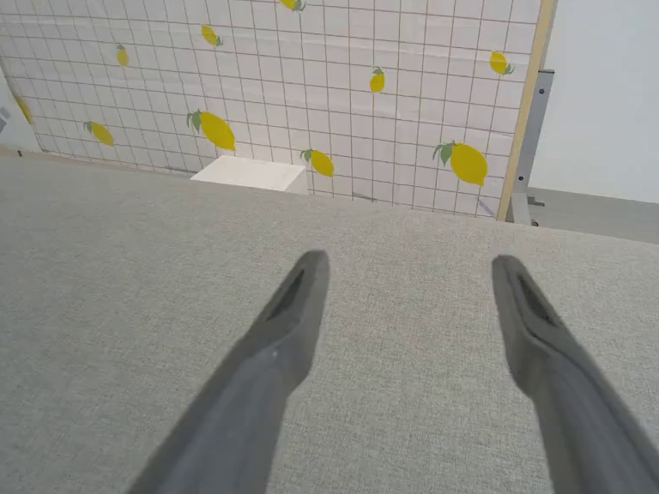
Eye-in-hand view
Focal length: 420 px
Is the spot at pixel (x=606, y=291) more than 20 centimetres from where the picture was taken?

Yep

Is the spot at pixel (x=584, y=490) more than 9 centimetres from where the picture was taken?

Nope

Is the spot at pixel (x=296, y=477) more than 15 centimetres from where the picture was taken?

Yep

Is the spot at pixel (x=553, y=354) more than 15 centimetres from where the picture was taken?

Nope

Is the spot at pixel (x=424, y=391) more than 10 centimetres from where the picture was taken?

Yep

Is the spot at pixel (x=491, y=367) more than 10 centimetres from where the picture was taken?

Yep

